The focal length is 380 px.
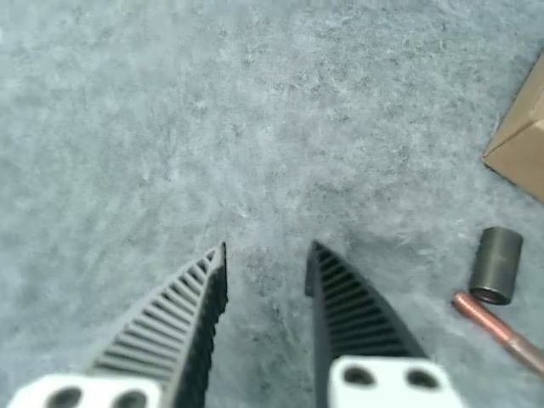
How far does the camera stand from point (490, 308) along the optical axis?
167 millimetres

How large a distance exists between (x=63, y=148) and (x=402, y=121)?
0.163 metres

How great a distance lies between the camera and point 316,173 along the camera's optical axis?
181 millimetres

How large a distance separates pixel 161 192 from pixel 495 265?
0.147 metres

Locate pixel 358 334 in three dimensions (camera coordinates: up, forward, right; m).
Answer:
(-0.030, 0.090, 0.021)

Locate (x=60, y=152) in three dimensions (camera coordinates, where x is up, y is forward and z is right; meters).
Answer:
(0.024, 0.172, -0.093)

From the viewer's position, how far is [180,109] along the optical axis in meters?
0.186

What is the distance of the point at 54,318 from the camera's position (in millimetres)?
148

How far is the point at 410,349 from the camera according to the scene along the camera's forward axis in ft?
0.276

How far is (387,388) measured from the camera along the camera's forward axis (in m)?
0.071

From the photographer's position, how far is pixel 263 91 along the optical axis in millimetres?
194

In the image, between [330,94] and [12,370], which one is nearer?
[12,370]

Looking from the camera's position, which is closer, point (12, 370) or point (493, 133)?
point (12, 370)

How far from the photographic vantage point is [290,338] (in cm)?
15.1

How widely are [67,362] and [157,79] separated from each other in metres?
0.131

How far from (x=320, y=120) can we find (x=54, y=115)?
12.5 centimetres
